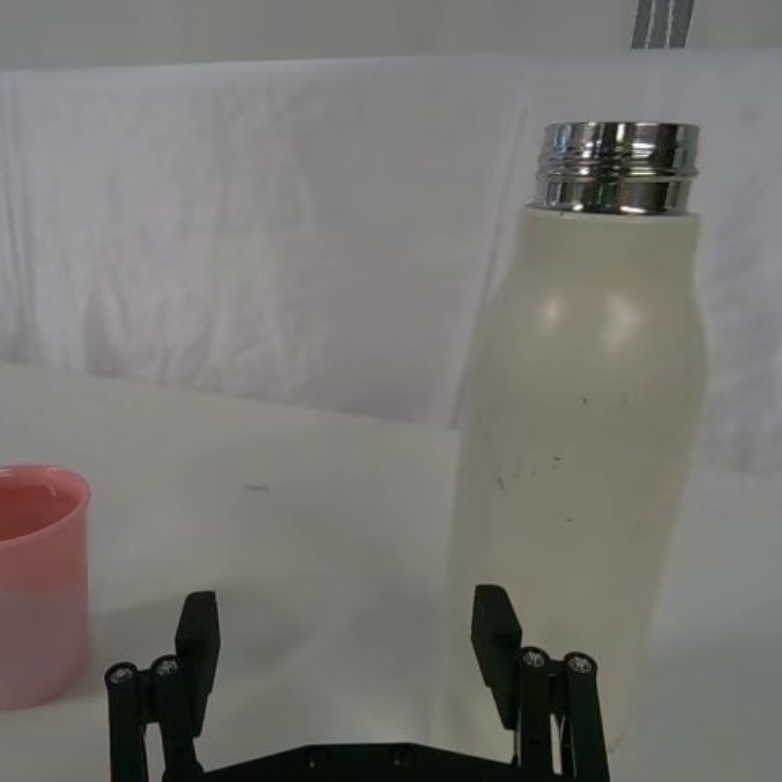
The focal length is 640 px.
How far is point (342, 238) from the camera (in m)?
0.601
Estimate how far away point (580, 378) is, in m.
0.167
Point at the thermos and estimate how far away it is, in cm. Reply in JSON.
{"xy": [579, 474], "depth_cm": 17.5}
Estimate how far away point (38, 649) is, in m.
0.258
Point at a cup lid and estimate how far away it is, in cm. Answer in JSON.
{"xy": [619, 170], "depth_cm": 16.4}
